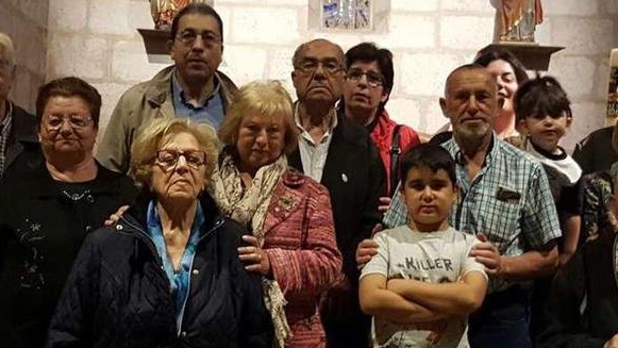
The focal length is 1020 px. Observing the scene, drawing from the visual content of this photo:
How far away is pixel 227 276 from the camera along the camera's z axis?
8.03ft

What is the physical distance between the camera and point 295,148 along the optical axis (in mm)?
2932

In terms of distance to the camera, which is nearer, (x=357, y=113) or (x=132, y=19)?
(x=357, y=113)

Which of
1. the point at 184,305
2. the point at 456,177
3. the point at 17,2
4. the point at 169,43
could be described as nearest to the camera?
the point at 184,305

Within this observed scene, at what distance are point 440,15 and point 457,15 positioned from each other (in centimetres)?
12

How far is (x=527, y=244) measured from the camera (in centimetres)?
292

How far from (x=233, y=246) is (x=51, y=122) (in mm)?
599

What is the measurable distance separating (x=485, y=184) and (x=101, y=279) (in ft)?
3.72

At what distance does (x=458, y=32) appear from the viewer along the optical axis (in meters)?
7.00

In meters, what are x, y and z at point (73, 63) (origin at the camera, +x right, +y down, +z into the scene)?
(-1.59, -0.75, 6.94)

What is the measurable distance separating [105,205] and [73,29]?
4530mm

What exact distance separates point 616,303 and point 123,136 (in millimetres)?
1599

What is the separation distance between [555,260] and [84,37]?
477 cm

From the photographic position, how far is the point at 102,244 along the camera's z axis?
2397mm

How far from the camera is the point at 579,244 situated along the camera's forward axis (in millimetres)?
3226

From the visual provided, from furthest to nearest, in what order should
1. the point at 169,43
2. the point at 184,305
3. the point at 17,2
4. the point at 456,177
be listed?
the point at 17,2 → the point at 169,43 → the point at 456,177 → the point at 184,305

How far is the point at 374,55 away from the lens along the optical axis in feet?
11.4

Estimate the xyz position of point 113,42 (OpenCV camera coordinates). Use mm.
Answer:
(-1327, -894, 6932)

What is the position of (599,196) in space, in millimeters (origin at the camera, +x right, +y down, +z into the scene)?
(896, 69, 3148)

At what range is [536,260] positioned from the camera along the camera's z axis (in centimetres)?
284

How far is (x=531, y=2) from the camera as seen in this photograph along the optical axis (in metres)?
6.82

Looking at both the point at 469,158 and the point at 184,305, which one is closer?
the point at 184,305

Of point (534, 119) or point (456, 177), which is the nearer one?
point (456, 177)
